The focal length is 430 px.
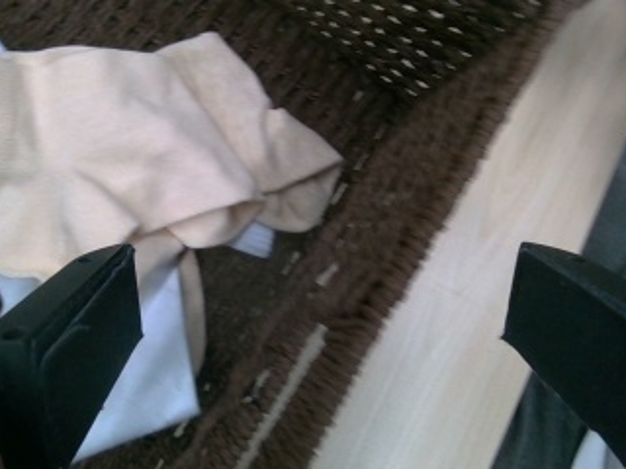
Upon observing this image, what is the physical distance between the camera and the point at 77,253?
0.516 ft

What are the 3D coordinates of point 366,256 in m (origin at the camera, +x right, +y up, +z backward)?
(0.020, -0.008, -0.161)

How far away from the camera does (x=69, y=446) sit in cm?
6.5

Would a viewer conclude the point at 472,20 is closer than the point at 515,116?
Yes

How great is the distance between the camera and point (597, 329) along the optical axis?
7.4 cm

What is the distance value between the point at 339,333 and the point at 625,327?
0.285 ft

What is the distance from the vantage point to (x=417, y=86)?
24.4cm

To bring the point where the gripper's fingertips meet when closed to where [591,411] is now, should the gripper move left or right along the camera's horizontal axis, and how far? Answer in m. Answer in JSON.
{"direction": "right", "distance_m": 0.048}

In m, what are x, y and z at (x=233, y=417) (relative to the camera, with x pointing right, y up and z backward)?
(-0.031, -0.072, -0.164)

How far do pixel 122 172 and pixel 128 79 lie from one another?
0.041 meters

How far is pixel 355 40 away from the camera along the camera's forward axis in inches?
9.36

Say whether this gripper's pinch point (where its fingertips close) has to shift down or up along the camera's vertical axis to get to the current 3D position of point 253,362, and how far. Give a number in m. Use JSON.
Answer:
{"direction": "down", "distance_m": 0.048}

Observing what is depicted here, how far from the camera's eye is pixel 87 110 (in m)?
0.165

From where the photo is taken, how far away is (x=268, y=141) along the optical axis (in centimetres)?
21.1

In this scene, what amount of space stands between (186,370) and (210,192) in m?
0.080

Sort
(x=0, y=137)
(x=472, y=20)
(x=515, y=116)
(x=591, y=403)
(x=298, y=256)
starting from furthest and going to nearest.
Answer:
(x=515, y=116) → (x=298, y=256) → (x=472, y=20) → (x=0, y=137) → (x=591, y=403)

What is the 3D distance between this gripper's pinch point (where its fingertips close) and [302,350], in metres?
0.059

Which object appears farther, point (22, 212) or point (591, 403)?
point (22, 212)

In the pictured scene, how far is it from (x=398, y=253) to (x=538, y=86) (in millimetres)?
246

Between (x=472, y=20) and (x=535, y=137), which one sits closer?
(x=472, y=20)

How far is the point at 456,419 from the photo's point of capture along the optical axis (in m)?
0.261

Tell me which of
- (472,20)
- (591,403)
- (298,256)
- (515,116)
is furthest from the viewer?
(515,116)

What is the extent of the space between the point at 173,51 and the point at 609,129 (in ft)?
1.043

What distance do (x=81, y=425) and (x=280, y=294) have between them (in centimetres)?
16.1

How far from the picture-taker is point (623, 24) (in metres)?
0.352

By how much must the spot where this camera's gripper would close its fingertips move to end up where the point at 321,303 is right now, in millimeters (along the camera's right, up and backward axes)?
(3, -20, -53)

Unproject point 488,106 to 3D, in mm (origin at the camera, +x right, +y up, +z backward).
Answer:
(61, 45, -154)
